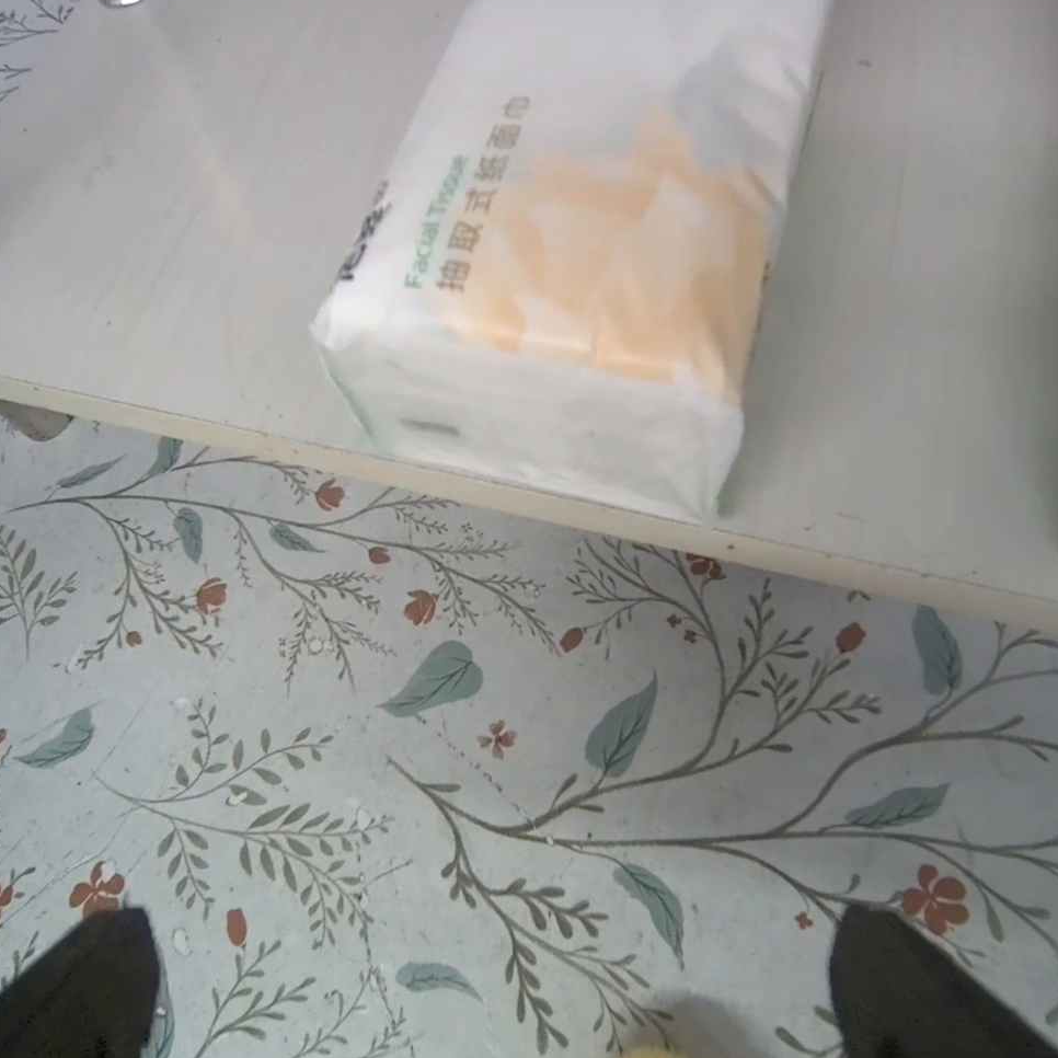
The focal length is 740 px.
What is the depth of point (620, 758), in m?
0.225
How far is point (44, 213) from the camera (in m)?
0.261
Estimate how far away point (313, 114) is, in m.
0.259
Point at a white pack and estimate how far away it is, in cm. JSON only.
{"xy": [533, 330], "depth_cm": 13.6}
